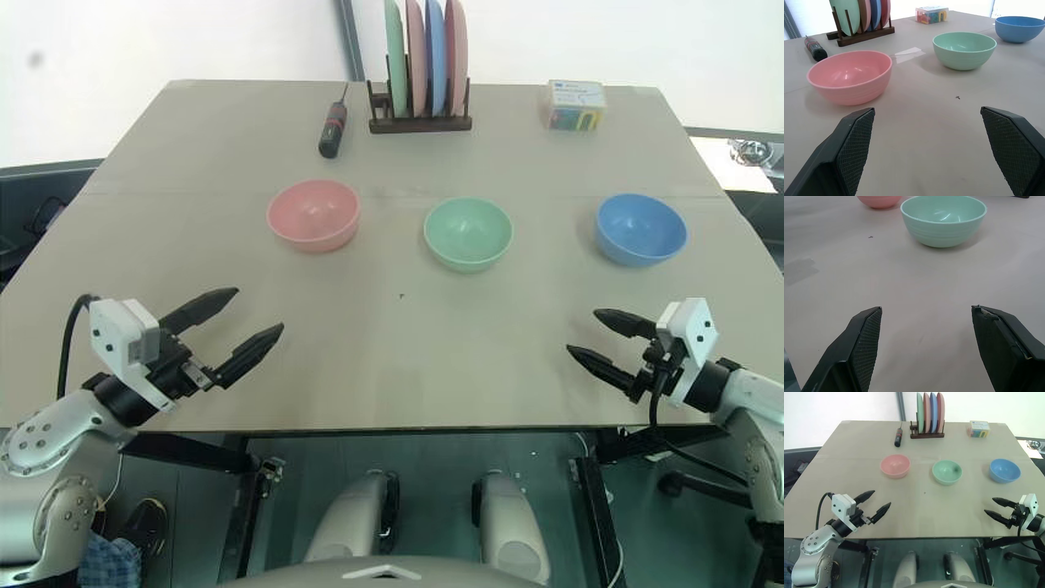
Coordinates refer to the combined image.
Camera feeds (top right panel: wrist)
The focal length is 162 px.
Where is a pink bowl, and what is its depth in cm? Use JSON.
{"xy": [849, 76], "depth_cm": 33.5}
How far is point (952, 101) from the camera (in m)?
0.276
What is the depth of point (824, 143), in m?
0.063
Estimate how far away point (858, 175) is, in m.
0.074
